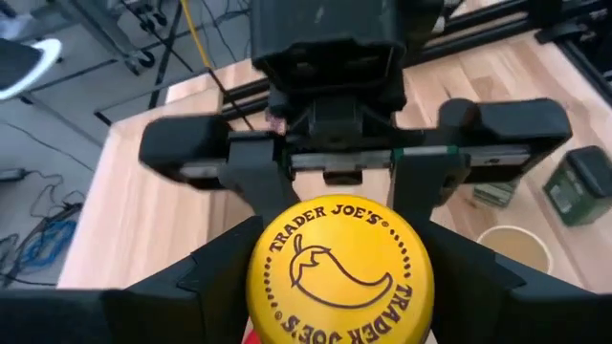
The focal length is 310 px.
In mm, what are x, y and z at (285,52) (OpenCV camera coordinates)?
(-7, -37, 92)

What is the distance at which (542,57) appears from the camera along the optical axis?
0.486 metres

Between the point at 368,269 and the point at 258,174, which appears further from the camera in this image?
the point at 258,174

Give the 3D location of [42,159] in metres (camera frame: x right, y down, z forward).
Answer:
(-1.933, -0.118, 2.227)

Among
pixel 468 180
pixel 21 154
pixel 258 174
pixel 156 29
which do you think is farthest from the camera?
pixel 156 29

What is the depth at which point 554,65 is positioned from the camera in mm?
473

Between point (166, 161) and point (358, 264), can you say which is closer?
point (358, 264)

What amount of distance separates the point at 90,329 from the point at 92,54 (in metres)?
3.608

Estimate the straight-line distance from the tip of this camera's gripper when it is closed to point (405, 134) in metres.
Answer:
0.057

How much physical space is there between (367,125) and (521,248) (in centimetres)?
22.8

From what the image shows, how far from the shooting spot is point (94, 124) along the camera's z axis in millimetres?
2237

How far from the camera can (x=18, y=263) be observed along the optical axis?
5.713 ft

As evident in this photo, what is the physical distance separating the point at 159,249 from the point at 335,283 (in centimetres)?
31.4

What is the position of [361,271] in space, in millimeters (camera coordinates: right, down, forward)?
(14, 24, 78)

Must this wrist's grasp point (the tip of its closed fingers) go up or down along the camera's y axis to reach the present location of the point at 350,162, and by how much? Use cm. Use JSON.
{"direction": "up", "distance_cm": 2.5}

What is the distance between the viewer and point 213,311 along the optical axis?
6.4cm

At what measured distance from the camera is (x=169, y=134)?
0.140 metres

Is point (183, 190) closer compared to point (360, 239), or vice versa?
point (360, 239)

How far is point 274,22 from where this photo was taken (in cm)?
9.2

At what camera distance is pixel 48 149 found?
2.271 m

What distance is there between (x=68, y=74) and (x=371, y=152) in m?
3.569

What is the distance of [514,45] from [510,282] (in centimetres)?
59.9

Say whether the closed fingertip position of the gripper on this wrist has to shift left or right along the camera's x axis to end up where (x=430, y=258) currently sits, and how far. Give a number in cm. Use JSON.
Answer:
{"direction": "right", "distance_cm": 2.4}

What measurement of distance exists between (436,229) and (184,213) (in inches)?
12.59

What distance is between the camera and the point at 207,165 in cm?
14.3

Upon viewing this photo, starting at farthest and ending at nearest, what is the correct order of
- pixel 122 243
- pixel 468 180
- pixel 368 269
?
1. pixel 122 243
2. pixel 468 180
3. pixel 368 269

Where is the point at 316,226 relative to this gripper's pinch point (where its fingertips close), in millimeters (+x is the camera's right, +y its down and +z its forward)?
(-8, -5, -24)
